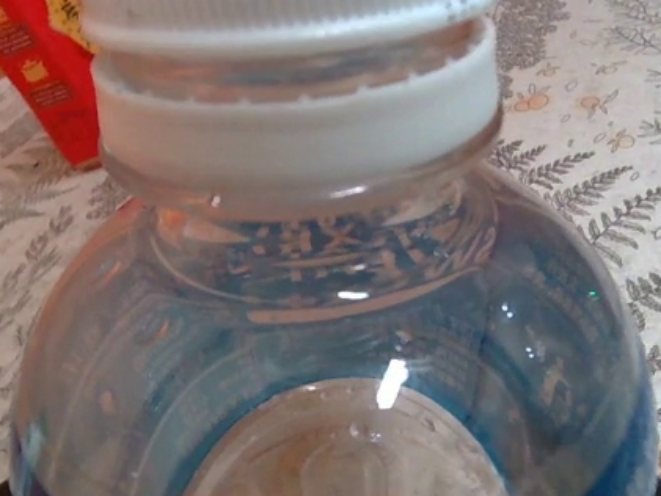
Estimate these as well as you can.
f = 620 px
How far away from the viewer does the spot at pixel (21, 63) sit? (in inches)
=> About 14 inches.
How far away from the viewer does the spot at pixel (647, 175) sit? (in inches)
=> About 9 inches.
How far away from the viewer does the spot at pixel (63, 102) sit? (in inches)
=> About 15 inches.
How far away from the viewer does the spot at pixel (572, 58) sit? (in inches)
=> About 12 inches.
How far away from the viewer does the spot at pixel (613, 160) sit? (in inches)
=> About 10 inches.
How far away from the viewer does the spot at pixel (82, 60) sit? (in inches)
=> About 14 inches.
